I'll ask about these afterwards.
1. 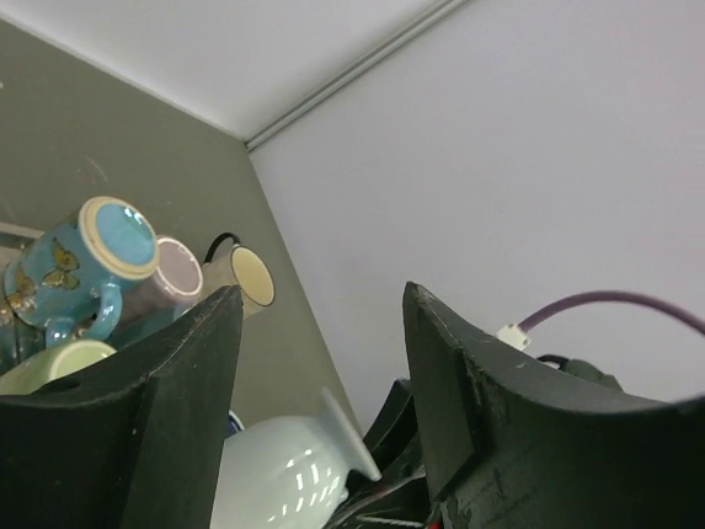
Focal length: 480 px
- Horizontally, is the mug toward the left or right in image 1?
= left
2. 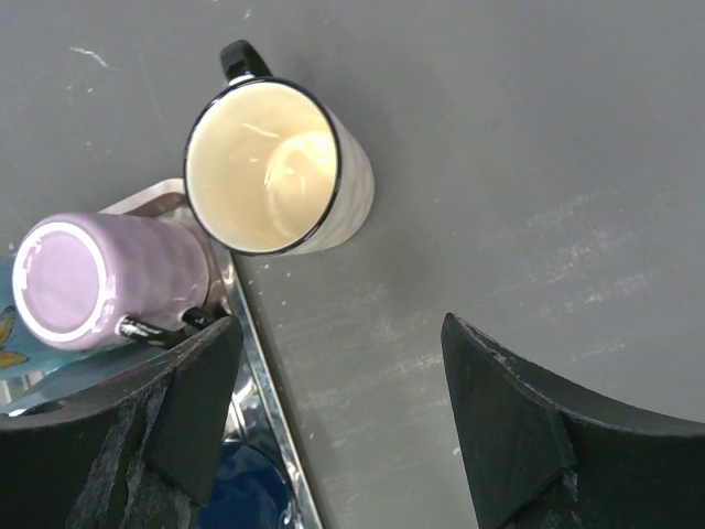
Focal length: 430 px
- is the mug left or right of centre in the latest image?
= left
